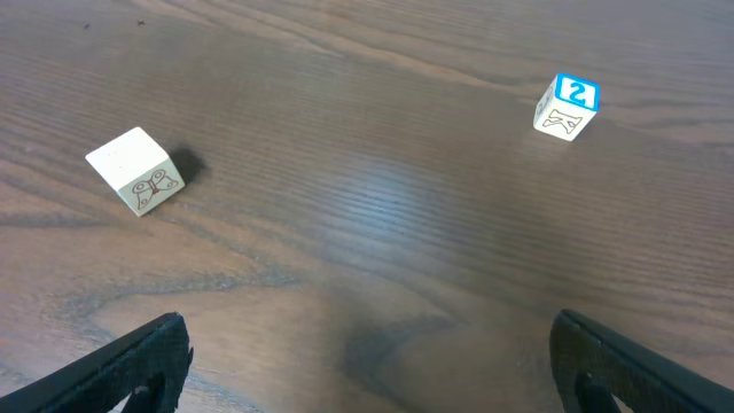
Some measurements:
If you want to line up with the block at 133,164, is it a left or a right move?
left
How far ahead of the fingertips is the block at 133,164, measured along the gripper's pointing direction in centimeters? Digits only.
10.9
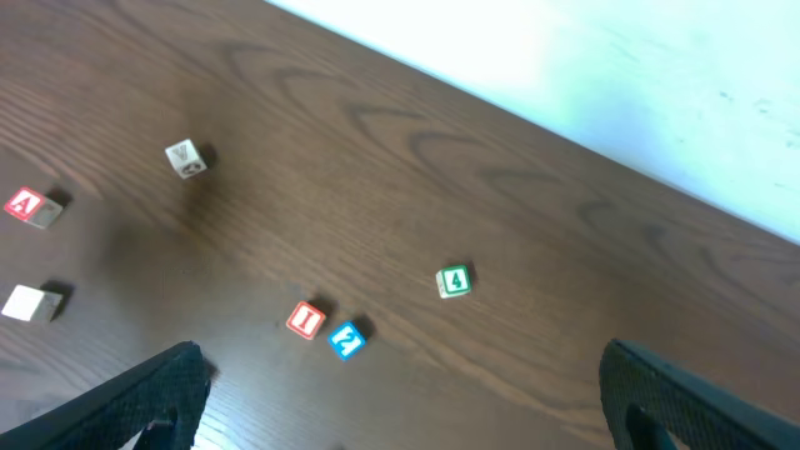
If you want to line up with the cube at 454,283, is it a left or a right move?
right
How far ahead of the fingertips is the cube at 454,283, measured along the gripper's pointing direction in centimeters? Digits only.
31.5
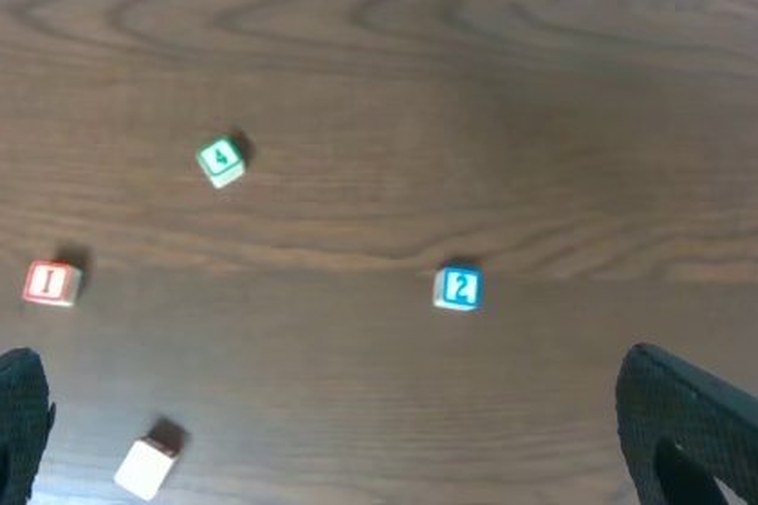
If you want to line up with the block at 53,276, is it a left or a right move?
left
How far ahead of the fingertips is the block at 53,276, measured along the gripper's pointing direction in centimeters? Digits only.
31.6
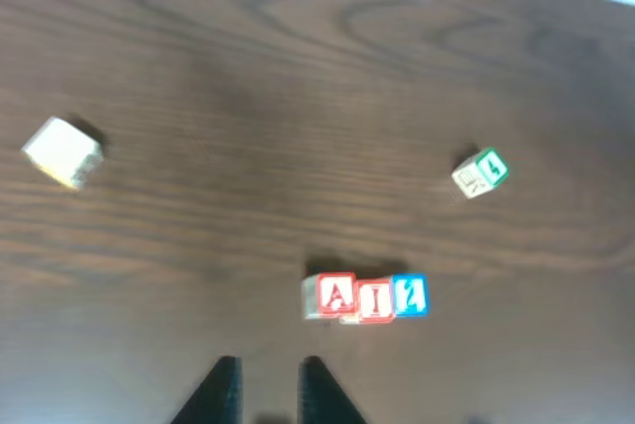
If you want to line up with the cube at 409,286, is it a left or a right move?
right
How far ahead of the fingertips is the block at 61,148, measured along the gripper's pointing direction in centimeters? Digits only.
19.3
